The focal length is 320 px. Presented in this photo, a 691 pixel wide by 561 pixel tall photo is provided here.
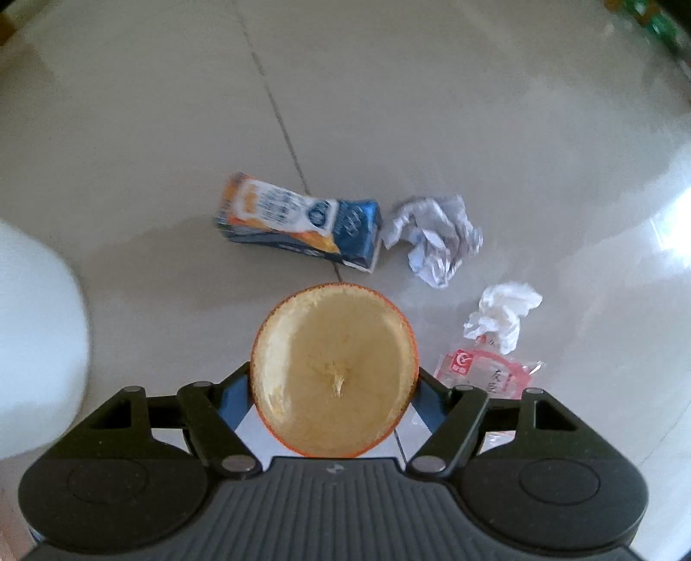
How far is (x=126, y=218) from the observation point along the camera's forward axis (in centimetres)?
25.0

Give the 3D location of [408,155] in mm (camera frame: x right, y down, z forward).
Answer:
(65, -128, 258)

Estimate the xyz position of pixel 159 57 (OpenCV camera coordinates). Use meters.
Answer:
(-0.237, -0.330, 0.294)

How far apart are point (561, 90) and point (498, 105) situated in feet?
0.470

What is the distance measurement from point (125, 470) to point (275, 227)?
17.2cm

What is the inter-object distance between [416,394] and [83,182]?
380mm

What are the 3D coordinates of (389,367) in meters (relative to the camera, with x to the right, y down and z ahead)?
(0.020, 0.025, 0.115)

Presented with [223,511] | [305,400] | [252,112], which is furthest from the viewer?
[252,112]

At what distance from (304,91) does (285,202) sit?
0.164m

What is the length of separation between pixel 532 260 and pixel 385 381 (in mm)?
209

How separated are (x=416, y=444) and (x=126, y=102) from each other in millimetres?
480

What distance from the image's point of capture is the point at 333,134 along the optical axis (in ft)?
0.860

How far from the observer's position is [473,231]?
0.244m

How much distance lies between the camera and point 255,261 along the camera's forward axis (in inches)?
9.48

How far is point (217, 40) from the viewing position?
0.965 feet

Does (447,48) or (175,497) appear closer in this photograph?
(175,497)

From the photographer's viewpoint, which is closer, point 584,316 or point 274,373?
point 274,373

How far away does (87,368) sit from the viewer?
226 mm

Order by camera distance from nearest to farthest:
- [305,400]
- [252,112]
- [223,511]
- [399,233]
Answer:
[223,511], [305,400], [399,233], [252,112]

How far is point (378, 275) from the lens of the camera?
23.9 centimetres

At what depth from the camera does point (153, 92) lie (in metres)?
0.280

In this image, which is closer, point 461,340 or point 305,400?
point 305,400

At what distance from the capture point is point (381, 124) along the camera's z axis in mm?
264
